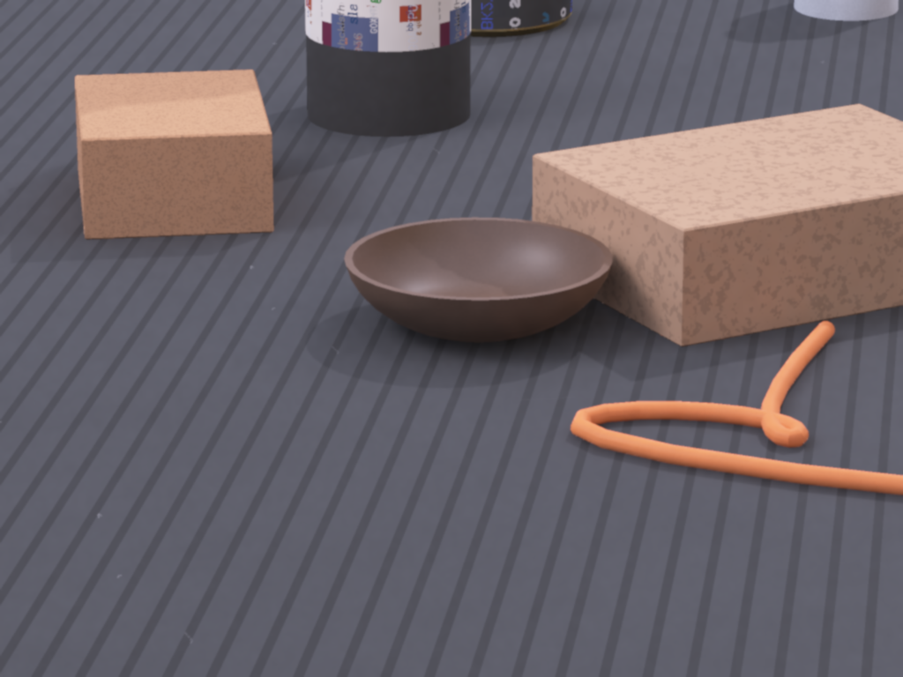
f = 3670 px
> distance camera the box at 740,220
Approximately 1.39 m.
> Looking at this photo, what's the depth of the bowl at 480,272?
Approximately 1.46 m.
> Find out if the surface at 851,271 is farther than 3 m from the camera
Nope.
> Can you tell how far the surface at 157,67 is from the camera?
Approximately 1.79 m.
> Find the distance between the surface at 211,241 and the camera.
Approximately 1.52 m.
> Does the surface at 714,492 fall at a range of less than 3.1 m from the camera?
Yep.
> Estimate the distance between the camera and the surface at 272,204.
Approximately 1.53 m.
> Estimate the camera's range to the surface at 477,219.
Approximately 1.46 m.
